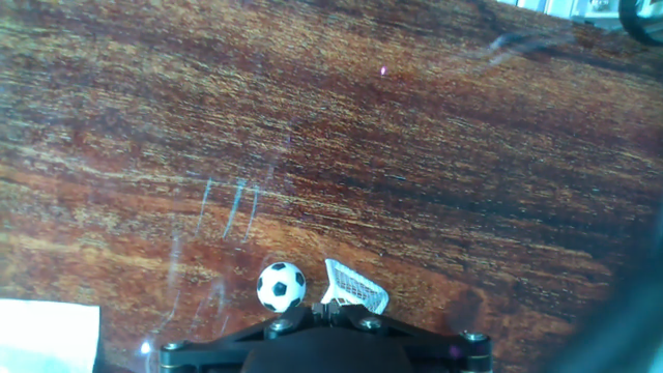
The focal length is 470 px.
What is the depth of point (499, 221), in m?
0.376
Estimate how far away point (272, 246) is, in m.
0.362
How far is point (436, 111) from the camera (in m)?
0.360
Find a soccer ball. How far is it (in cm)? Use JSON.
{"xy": [282, 281], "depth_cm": 33.3}
